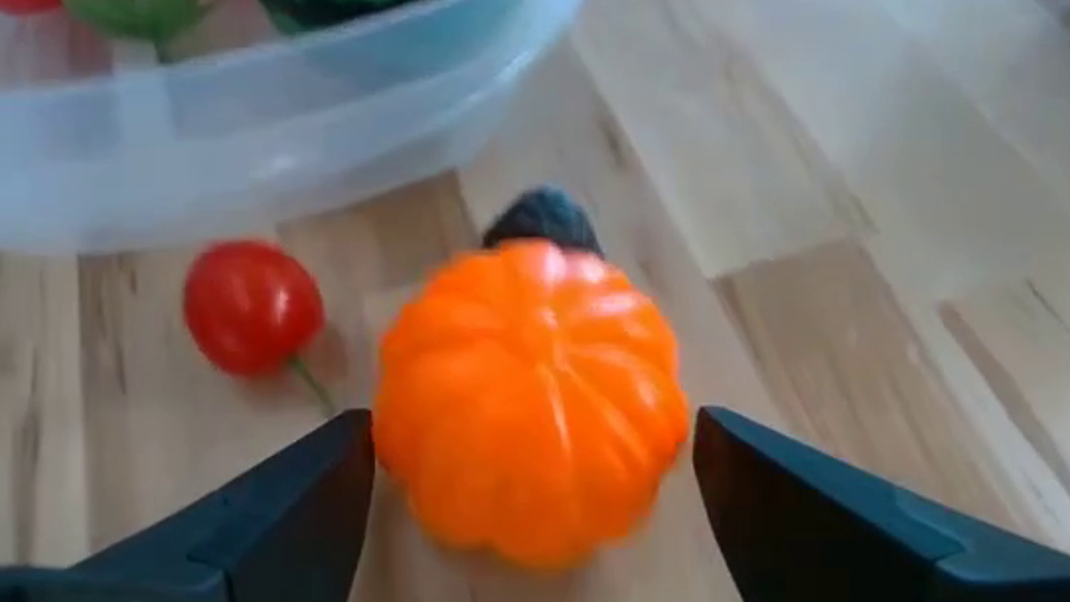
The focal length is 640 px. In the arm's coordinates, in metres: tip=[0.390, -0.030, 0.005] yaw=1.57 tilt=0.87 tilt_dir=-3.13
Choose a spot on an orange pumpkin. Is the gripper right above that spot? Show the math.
Orange pumpkin: pixel (530, 403)
Going straight down, the gripper lands at: (543, 433)
Offset right in the picture: about -0.004 m
Offset up in the picture: about -0.003 m
Picture right, in the arm's axes = (cos(yaw), sin(yaw)) = (cos(1.57), sin(1.57)) = (0.001, 1.000)
Picture up, in the arm's axes = (-sin(yaw), cos(yaw)) = (-1.000, 0.001)
Move = offset right * picture right + offset up * picture up = -0.004 * (0.001, 1.000) + (-0.003) * (-1.000, 0.001) = (0.003, -0.004) m
Target = tip + move = (0.390, -0.030) + (0.003, -0.004) = (0.393, -0.034) m
Length of the move = sqrt(0.003^2 + (-0.004)^2) = 0.005 m
Lined up (within 0.02 m)? 0.005 < 0.02, so yes
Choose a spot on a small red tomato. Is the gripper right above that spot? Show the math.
Small red tomato: pixel (255, 304)
Going straight down, the gripper lands at: (543, 433)
Offset right in the picture: about -0.052 m
Offset up in the picture: about 0.023 m
Picture right, in the arm's axes = (cos(yaw), sin(yaw)) = (cos(1.57), sin(1.57)) = (0.001, 1.000)
Picture up, in the arm's axes = (-sin(yaw), cos(yaw)) = (-1.000, 0.001)
Move = offset right * picture right + offset up * picture up = -0.052 * (0.001, 1.000) + 0.023 * (-1.000, 0.001) = (-0.023, -0.052) m
Target = tip + move = (0.390, -0.030) + (-0.023, -0.052) = (0.367, -0.082) m
Length of the move = sqrt((-0.023)^2 + (-0.052)^2) = 0.057 m
Lined up (within 0.02 m)? 0.057 >= 0.02, so no
